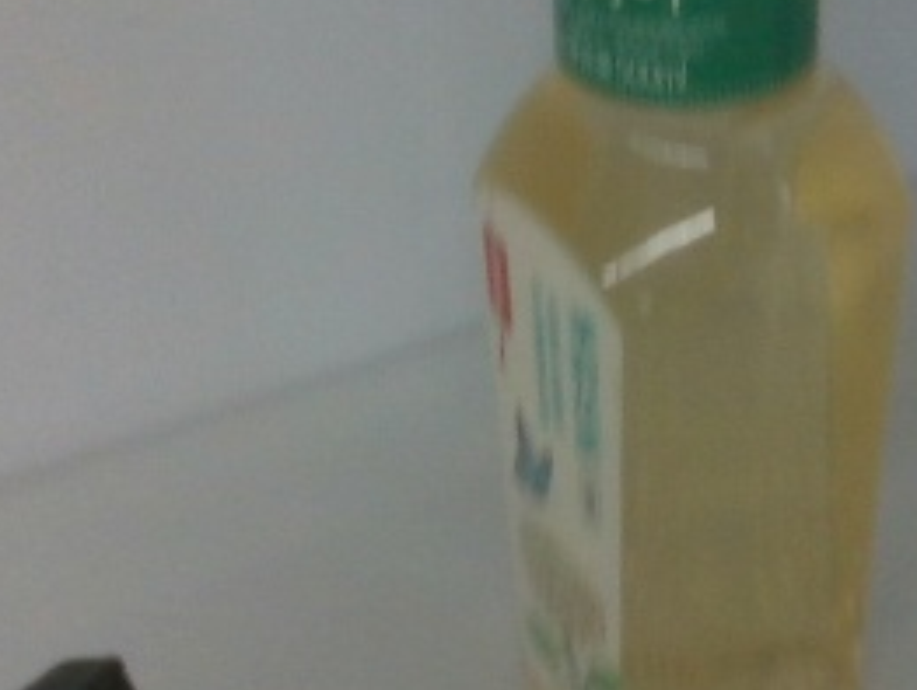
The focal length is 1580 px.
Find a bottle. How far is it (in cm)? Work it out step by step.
Location: (687, 180)
Edge pixels: (488, 260), (901, 260)
Span in the image = 901 - 488 = 413 px
Real span ≈ 6.8 cm
Depth = focal length · real span / span in the image = 1580 · 6.8 / 413 = 26.0 cm
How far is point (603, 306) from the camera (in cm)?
24.2
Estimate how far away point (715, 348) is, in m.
0.249
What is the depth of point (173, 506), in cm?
38.7
